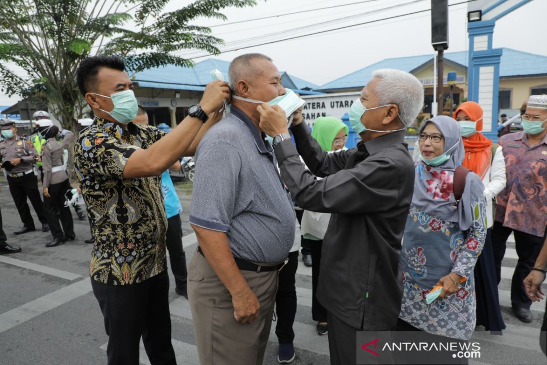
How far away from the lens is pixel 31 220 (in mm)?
6750

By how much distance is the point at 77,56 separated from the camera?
9508mm

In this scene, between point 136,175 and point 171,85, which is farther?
point 171,85

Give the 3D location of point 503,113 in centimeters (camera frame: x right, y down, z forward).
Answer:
(1295, -389, 2089)

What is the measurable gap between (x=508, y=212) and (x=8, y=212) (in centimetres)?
947

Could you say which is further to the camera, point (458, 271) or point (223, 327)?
point (458, 271)

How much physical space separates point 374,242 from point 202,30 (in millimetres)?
9909

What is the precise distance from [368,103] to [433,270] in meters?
1.20

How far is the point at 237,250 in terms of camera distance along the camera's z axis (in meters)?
1.70

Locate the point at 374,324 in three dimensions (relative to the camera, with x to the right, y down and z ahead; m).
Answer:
(0.46, 0.64, 1.69)

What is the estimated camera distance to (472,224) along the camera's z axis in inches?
88.8

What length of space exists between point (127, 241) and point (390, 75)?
1581 millimetres

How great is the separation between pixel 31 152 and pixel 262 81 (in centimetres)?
623

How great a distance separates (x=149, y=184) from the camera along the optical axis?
80.9 inches

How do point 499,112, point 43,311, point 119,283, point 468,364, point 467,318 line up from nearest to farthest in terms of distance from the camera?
point 119,283
point 467,318
point 468,364
point 43,311
point 499,112

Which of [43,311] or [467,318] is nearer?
[467,318]

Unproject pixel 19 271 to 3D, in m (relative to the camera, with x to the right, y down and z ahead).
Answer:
(-3.29, 1.15, 4.80)

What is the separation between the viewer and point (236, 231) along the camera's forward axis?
1.68 metres

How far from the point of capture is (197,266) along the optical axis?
1794mm

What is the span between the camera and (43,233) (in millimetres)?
6531

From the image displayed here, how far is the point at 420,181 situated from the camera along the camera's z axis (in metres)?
2.49

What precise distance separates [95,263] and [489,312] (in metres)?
2.93

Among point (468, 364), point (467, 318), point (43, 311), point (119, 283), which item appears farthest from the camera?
point (43, 311)
